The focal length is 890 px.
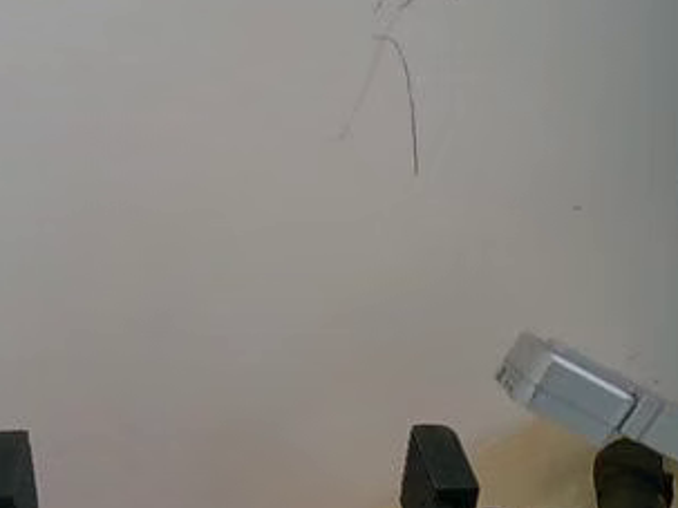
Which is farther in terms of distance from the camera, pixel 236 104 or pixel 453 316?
pixel 453 316

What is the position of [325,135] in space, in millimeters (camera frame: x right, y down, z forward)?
(-12, -86, 677)

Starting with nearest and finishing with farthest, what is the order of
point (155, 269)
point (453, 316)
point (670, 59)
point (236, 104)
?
1. point (155, 269)
2. point (236, 104)
3. point (453, 316)
4. point (670, 59)

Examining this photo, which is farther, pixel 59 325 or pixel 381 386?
pixel 381 386

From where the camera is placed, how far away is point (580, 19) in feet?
2.944

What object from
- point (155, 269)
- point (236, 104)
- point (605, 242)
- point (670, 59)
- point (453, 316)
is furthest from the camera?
point (670, 59)

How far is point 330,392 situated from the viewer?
0.667m

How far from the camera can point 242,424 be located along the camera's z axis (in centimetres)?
60.8

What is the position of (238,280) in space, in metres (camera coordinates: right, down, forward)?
(-0.070, 0.019, 0.613)

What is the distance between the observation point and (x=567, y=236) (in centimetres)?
87.7

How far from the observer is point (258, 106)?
2.078 feet

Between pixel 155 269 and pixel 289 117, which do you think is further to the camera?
pixel 289 117

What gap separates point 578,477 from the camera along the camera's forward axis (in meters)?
0.790

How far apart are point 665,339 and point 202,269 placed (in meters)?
0.603

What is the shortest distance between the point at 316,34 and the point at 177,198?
0.176m

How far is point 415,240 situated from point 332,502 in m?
0.221

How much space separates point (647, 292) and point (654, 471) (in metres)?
0.278

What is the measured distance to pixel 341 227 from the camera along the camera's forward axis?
2.238ft

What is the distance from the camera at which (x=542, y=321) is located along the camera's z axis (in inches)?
33.47

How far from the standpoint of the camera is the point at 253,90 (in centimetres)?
63.1

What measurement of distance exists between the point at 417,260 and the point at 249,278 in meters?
0.172

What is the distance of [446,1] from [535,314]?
11.28 inches

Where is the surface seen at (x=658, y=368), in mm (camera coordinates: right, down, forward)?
(338, 124, 989)
